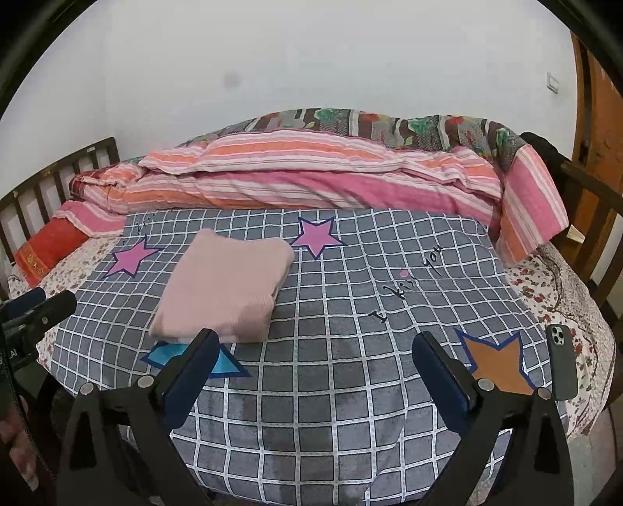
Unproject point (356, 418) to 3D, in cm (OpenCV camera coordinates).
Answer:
(4.5, 17.2, 22.9)

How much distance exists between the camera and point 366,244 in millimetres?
501

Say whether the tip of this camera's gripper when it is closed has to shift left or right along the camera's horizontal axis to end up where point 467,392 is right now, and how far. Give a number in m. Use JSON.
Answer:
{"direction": "right", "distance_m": 0.050}

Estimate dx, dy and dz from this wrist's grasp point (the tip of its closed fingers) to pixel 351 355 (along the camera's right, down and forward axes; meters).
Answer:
(0.043, 0.077, 0.156)

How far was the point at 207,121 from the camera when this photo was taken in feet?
2.374

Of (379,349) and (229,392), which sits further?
(379,349)

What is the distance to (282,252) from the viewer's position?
16.44 inches

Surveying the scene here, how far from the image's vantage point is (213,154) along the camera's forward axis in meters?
0.558

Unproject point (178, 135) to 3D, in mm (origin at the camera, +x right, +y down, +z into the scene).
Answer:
(-576, -543, 772)

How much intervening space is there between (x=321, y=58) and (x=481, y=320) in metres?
0.812

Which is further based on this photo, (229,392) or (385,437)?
(229,392)

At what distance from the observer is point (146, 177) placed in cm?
61.0

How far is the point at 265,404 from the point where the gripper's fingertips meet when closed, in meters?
0.177

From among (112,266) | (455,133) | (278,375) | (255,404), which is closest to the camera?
(255,404)

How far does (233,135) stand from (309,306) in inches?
21.40

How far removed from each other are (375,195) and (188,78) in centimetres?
86.0

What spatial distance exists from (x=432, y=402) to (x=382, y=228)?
0.380 m

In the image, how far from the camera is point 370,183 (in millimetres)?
535

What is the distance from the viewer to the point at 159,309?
0.293m

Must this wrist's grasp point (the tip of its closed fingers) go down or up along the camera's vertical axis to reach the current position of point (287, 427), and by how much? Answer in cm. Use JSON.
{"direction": "down", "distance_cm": 14.7}

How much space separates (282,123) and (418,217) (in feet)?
1.513

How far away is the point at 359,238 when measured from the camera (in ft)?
1.692

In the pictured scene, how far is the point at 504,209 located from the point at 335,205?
444 millimetres

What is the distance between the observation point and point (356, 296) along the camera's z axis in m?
0.380

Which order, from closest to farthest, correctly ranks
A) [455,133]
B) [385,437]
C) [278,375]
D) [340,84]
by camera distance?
[385,437], [278,375], [455,133], [340,84]

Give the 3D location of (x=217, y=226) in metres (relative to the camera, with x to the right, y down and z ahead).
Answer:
(-0.246, -0.097, 0.556)
